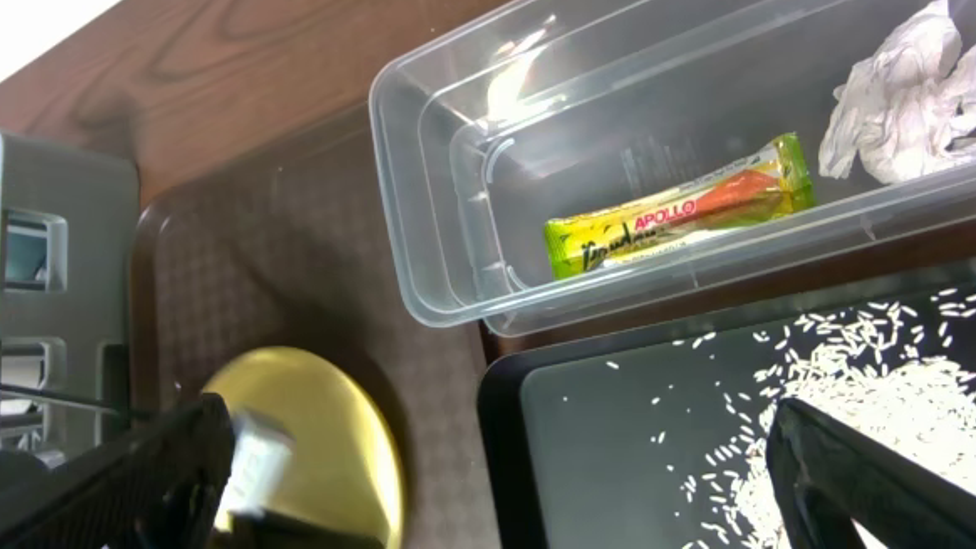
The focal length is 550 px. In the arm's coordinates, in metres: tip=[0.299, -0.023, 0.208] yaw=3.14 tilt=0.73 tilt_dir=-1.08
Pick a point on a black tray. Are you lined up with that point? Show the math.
Black tray: at (589, 492)
Spot straight below the gripper: (652, 383)
Offset right in the image ≈ -0.036 m
Offset up in the image ≈ -0.058 m
Image right, in the arm's axes = (cos(yaw), sin(yaw)) = (cos(3.14), sin(3.14)) = (-1.000, 0.002)
Image up, in the arm's axes = (-sin(yaw), cos(yaw)) = (-0.002, -1.000)
Move = offset right * image right + offset up * image up = -0.036 * (-1.000, 0.002) + (-0.058) * (-0.002, -1.000) = (0.036, 0.058) m
New position = tip + move = (0.299, -0.023) + (0.036, 0.058) = (0.335, 0.035) m
Length of the move = sqrt(0.036^2 + 0.058^2) = 0.068 m
Lined up (within 0.02 m)? 0.068 >= 0.02, so no
